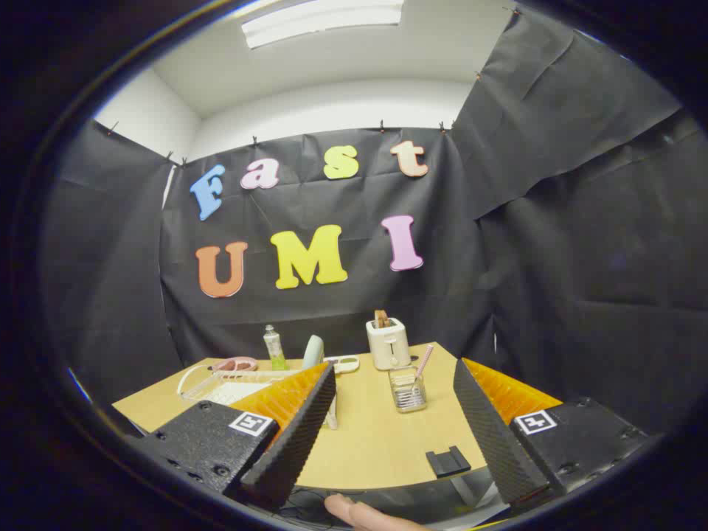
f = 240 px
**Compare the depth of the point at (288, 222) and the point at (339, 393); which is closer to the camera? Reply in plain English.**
The point at (339, 393) is nearer.

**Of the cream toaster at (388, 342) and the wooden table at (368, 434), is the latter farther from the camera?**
No

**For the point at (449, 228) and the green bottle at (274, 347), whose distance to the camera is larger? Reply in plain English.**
The point at (449, 228), it's more distant.

